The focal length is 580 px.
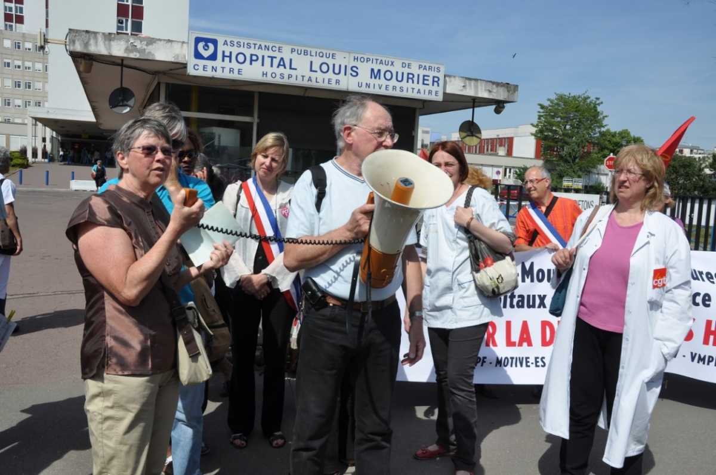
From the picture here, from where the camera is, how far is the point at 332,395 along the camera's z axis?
2.80m

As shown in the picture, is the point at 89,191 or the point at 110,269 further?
the point at 89,191

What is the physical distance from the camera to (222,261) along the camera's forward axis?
103 inches

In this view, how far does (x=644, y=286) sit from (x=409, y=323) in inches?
52.6

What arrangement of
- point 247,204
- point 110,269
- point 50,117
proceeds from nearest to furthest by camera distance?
point 110,269
point 247,204
point 50,117

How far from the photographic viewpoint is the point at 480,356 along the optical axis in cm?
499

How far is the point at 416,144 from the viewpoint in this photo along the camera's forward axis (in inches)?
465

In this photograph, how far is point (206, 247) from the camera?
8.72ft

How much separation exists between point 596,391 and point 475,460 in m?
1.02

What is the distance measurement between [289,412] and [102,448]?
241 centimetres

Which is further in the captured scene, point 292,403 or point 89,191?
point 89,191

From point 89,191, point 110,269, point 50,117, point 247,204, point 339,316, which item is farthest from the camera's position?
point 50,117

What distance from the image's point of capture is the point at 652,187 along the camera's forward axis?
3.37 m

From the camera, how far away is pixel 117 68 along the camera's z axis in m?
10.1

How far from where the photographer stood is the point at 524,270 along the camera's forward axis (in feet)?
17.1

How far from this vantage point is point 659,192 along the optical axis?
3377 millimetres

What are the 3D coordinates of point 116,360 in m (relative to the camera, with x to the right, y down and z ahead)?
(-0.94, 0.48, 2.27)

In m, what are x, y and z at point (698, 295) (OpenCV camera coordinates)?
(3.13, 0.53, 5.34)

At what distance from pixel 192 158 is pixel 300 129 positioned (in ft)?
23.0

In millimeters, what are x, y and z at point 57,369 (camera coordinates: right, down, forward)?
(-2747, 1203, 5309)

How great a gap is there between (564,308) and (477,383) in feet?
5.77

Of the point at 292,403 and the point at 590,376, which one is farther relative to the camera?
the point at 292,403

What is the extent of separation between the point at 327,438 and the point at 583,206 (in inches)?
559
